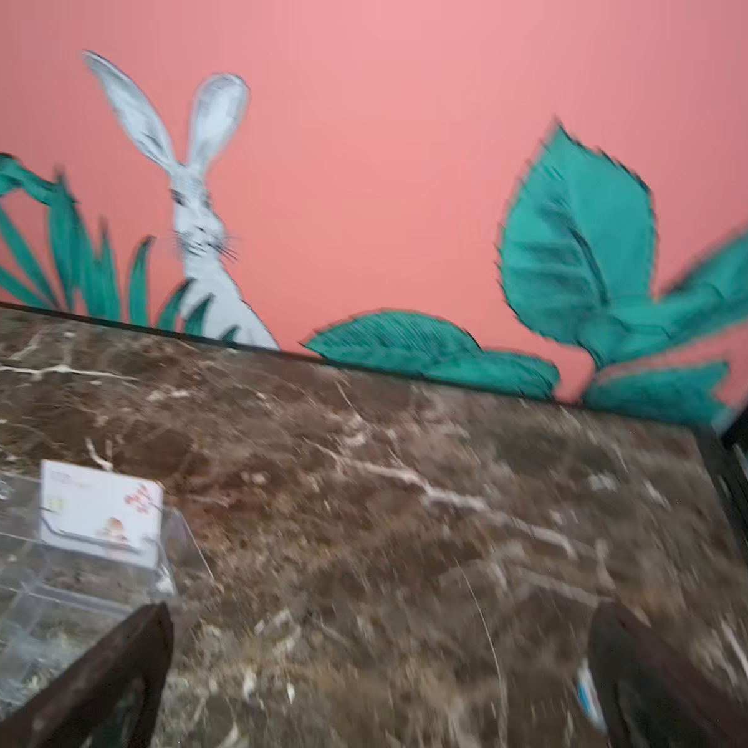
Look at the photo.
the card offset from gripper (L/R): 18.9 cm to the left
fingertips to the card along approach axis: 15.5 cm
